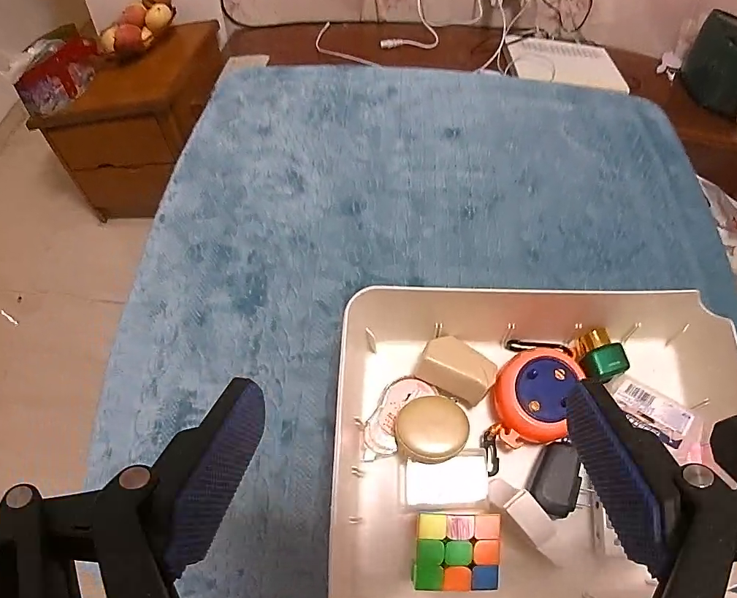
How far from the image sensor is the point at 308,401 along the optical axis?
36.0 cm

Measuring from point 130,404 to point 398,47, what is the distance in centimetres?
110.3

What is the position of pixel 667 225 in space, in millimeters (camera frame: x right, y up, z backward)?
(338, 79, -425)

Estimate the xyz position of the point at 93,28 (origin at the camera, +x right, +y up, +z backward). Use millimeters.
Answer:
(-987, 897, -1131)

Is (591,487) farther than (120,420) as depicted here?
No

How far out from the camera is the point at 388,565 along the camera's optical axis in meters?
0.29

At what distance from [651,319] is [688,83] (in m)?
1.19

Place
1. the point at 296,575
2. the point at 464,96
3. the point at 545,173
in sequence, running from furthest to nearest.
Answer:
the point at 464,96 → the point at 545,173 → the point at 296,575

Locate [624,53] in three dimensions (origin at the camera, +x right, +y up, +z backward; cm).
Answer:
(80.5, 77.5, -110.1)

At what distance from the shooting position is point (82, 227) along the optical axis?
129.3 centimetres

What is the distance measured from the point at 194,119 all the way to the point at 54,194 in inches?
33.00

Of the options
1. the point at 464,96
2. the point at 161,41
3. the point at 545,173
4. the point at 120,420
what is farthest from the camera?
the point at 161,41

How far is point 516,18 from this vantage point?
108.3 centimetres

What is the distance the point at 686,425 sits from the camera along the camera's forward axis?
0.27 metres

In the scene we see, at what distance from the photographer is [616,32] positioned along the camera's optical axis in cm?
106.7

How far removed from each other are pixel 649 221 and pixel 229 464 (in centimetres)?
49.6

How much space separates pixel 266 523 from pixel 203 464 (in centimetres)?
27.2

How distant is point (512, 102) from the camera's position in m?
0.53

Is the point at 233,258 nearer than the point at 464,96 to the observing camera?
Yes

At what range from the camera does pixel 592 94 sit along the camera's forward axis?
0.53 m

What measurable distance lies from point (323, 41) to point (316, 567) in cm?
124.4

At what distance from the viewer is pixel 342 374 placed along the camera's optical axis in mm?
283

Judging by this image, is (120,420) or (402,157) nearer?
(120,420)
